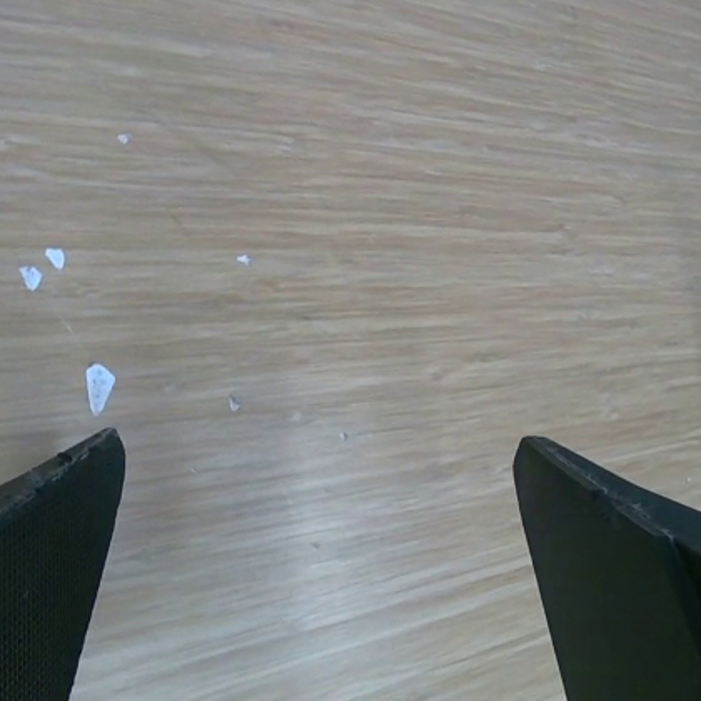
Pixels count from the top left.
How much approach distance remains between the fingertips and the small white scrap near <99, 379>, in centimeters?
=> Approximately 5.5 cm.
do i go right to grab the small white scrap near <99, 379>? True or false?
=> false
